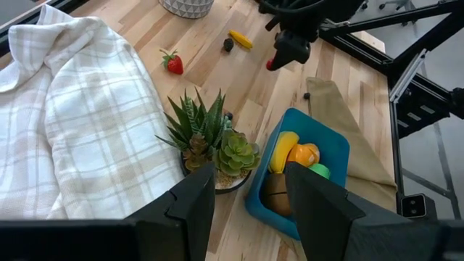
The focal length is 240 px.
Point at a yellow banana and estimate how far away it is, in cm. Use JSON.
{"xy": [241, 38], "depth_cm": 54.1}
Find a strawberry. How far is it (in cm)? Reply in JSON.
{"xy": [172, 61], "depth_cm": 42.3}
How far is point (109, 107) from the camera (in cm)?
33.6
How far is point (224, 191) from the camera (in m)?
0.317
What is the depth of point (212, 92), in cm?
45.3
